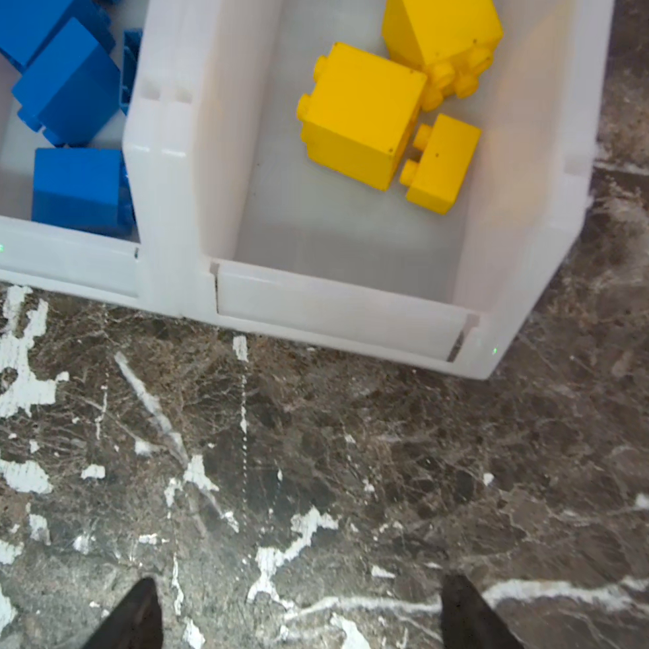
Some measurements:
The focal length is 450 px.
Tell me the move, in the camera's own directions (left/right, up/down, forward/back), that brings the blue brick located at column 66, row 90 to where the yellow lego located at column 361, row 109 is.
Right 11.7 centimeters; down 1.2 centimeters; back 1.0 centimeters
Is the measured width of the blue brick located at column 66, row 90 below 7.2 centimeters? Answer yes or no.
Yes
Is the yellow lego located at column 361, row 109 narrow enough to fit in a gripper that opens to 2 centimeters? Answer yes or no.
No
